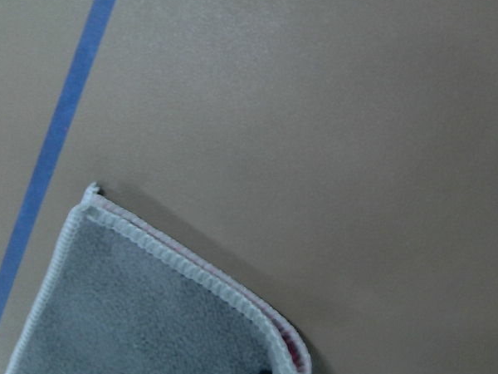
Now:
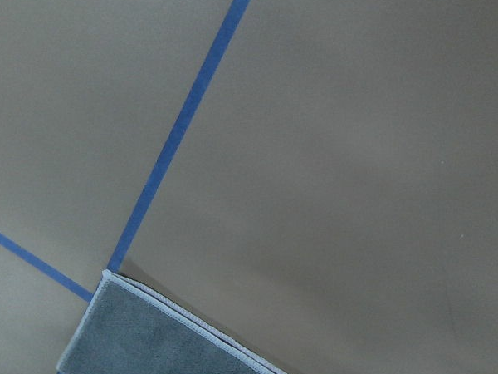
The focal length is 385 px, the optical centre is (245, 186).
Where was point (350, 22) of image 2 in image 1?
out of view
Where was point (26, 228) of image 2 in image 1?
out of view
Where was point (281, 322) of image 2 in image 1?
out of view
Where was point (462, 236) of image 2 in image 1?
out of view
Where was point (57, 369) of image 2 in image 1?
out of view
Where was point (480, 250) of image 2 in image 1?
out of view
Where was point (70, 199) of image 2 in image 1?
out of view
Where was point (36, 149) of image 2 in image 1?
out of view
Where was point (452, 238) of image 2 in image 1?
out of view
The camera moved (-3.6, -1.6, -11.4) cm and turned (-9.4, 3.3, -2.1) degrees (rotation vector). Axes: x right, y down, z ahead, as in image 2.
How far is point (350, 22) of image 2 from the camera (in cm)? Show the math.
Same point in image 1: out of view, so can't triangulate
Depth: about 24.1 cm
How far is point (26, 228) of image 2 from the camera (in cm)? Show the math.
Same point in image 1: out of view, so can't triangulate
Depth: about 33.1 cm
